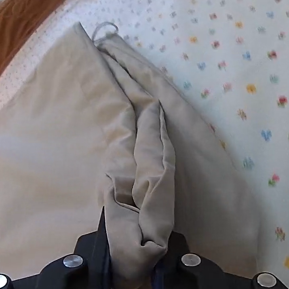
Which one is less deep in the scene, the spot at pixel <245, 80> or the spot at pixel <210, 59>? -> The spot at pixel <245, 80>.
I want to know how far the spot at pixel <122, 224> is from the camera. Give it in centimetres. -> 9.7 centimetres.
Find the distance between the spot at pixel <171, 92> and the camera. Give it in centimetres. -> 18.3 centimetres.
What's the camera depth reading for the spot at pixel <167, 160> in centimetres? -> 12.0 centimetres.
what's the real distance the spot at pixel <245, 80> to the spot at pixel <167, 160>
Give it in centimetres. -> 10.5 centimetres.
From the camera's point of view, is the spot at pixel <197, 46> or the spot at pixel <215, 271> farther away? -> The spot at pixel <197, 46>.
